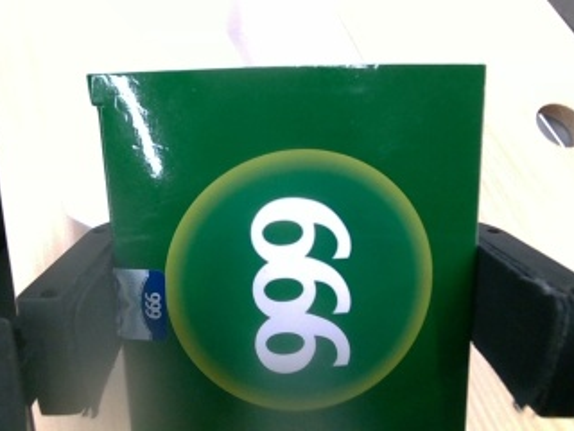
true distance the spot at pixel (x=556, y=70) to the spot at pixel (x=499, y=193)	17 cm.
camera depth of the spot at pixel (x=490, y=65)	42 cm.
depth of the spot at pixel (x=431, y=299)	8 cm.
